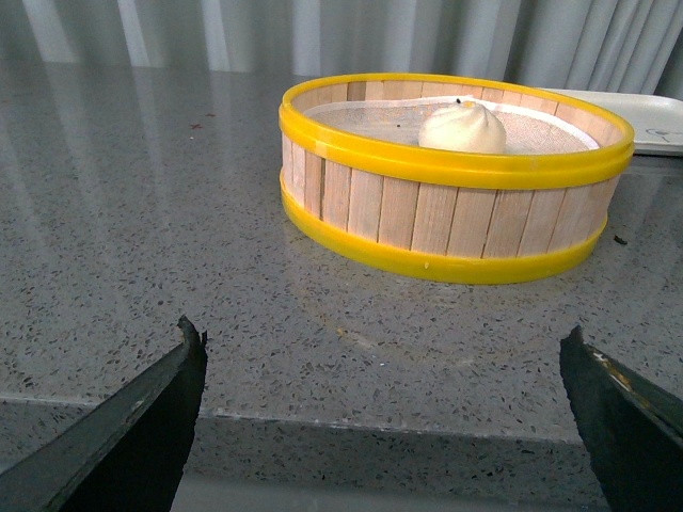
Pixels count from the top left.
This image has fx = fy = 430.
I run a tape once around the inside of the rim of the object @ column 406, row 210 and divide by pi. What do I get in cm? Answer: 21.5
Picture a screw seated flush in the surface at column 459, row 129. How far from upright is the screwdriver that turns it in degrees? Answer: 31
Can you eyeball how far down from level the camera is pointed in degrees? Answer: 32
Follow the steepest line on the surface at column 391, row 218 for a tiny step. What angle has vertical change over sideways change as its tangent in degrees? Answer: 89
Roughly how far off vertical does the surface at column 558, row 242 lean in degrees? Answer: 2
